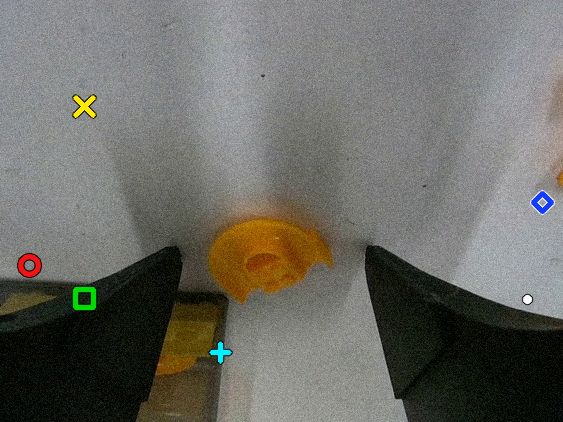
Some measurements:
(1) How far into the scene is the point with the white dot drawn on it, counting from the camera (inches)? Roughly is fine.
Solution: around 7in
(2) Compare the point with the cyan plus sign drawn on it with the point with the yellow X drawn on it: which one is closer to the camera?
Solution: the point with the yellow X drawn on it
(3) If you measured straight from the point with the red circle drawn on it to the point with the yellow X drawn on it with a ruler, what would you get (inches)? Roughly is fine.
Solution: around 3in
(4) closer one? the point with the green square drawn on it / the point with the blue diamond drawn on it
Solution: the point with the green square drawn on it
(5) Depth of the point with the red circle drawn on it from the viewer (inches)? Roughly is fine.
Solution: around 6in
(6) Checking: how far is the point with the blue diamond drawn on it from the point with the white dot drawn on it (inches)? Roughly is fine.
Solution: around 3in
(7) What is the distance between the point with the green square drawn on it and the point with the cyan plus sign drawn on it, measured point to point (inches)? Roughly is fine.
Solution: around 4in
